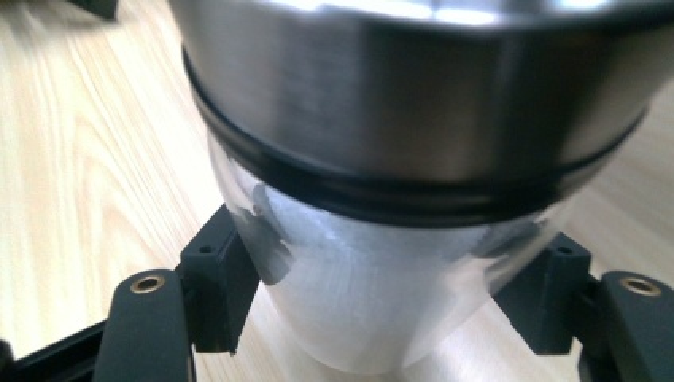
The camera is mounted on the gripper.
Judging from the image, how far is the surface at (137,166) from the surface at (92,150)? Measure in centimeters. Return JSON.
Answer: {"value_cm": 3.5}
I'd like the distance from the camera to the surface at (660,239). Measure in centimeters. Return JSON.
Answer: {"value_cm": 19.7}
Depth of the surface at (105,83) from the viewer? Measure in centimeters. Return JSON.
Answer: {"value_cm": 26.2}
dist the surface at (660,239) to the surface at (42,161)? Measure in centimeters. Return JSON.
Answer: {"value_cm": 37.0}
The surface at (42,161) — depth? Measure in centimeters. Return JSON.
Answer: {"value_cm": 21.1}
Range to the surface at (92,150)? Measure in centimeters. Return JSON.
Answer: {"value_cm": 21.9}
